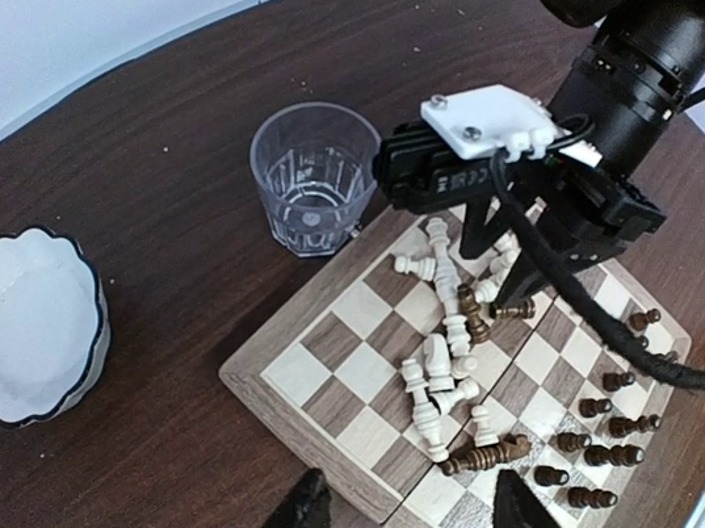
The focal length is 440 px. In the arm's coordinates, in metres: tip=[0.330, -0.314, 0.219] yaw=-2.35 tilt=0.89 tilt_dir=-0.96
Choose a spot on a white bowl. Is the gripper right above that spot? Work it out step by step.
White bowl: pixel (42, 308)
Going straight down, the gripper lands at: (348, 469)
Offset right in the picture ≈ -0.241 m
Offset up in the picture ≈ 0.081 m
Picture right, in the arm's axes = (cos(yaw), sin(yaw)) = (cos(-2.35), sin(-2.35)) = (-0.703, -0.711)
Picture up, in the arm's axes = (-sin(yaw), cos(yaw)) = (0.711, -0.703)
Move = offset right × picture right + offset up × picture up = -0.241 × (-0.703, -0.711) + 0.081 × (0.711, -0.703) = (0.227, 0.114) m
Target = tip + move = (0.330, -0.314) + (0.227, 0.114) = (0.557, -0.200) m
Length of the move = √(0.227² + 0.114²) = 0.254 m
Lined up (within 0.02 m)? 0.254 ≥ 0.02, so no
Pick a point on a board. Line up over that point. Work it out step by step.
Board: pixel (315, 373)
Going straight down, the gripper lands at: (348, 469)
Offset right in the picture ≈ -0.023 m
Offset up in the picture ≈ 0.060 m
Picture right, in the arm's axes = (cos(yaw), sin(yaw)) = (cos(-2.35), sin(-2.35)) = (-0.703, -0.711)
Picture up, in the arm's axes = (-sin(yaw), cos(yaw)) = (0.711, -0.703)
Move = offset right × picture right + offset up × picture up = -0.023 × (-0.703, -0.711) + 0.060 × (0.711, -0.703) = (0.059, -0.026) m
Target = tip + move = (0.330, -0.314) + (0.059, -0.026) = (0.389, -0.340) m
Length of the move = √(0.059² + (-0.026)²) = 0.064 m
Already lined up (within 0.02 m)? 0.064 ≥ 0.02, so no
